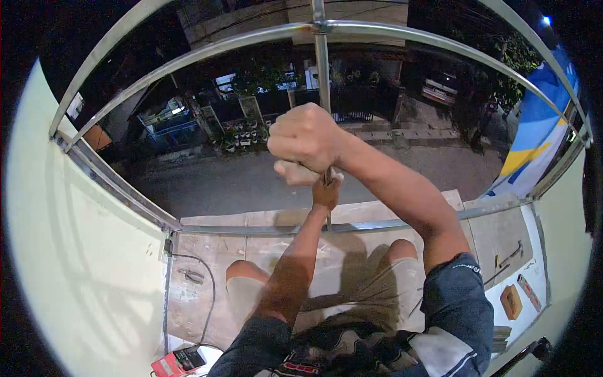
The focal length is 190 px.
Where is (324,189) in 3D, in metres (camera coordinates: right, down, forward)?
(0.050, 0.001, 0.466)

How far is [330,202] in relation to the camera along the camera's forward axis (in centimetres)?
46.9

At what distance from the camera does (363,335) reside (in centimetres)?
42.0

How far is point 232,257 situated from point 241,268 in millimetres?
306

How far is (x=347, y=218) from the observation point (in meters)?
0.83

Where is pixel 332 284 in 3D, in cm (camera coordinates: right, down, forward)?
(12.4, 40.9, 75.4)

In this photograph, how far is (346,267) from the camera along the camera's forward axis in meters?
0.75

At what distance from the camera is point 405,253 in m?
0.61

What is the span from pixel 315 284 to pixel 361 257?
22.8 centimetres

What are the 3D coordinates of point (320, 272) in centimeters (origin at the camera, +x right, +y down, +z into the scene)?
(7.5, 36.6, 79.6)

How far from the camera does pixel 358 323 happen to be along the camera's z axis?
17.08 inches

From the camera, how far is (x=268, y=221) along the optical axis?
967 millimetres

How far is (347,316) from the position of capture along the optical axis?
0.45 metres

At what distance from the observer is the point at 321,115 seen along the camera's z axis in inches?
9.26
